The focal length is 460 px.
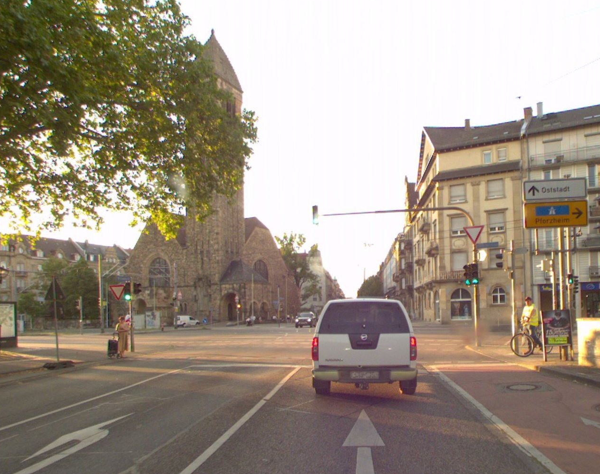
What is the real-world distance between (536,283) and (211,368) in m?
39.7

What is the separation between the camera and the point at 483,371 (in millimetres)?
9999

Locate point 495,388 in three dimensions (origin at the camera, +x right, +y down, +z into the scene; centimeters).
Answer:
(362, 274, 785)

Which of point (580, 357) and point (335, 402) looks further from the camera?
point (580, 357)

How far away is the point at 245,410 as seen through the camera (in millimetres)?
7017

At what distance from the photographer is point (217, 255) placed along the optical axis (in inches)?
3096

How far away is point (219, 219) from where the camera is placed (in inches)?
3147

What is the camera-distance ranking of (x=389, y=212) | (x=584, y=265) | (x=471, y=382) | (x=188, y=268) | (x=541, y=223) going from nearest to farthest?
(x=471, y=382), (x=541, y=223), (x=389, y=212), (x=584, y=265), (x=188, y=268)

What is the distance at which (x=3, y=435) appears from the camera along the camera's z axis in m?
6.44

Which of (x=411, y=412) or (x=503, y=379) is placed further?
(x=503, y=379)

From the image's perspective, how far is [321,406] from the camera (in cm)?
707

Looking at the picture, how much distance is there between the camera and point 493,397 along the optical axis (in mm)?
7087

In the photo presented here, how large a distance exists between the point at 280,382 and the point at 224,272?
2783 inches

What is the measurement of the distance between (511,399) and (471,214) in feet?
142

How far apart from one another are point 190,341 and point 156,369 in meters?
16.1

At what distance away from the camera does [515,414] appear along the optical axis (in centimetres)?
586

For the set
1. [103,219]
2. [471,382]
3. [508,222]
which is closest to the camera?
[471,382]

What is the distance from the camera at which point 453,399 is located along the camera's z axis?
729cm

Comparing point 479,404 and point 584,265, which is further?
point 584,265

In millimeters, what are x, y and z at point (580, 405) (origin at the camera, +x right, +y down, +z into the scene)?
(4130, 2406, 6019)

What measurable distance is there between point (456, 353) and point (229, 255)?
68540mm

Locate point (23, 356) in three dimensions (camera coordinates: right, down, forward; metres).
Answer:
(-11.54, 5.12, 20.72)

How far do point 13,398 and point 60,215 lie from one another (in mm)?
17663
